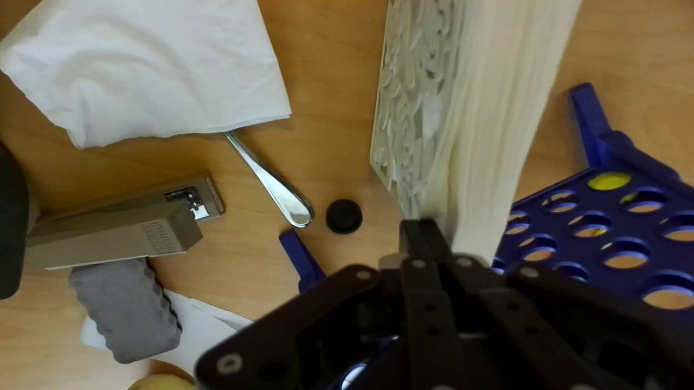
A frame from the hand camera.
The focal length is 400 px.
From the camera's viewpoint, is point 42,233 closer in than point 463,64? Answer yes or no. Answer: no
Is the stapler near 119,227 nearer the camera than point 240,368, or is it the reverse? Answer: point 240,368
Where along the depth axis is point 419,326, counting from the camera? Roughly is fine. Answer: 9 cm
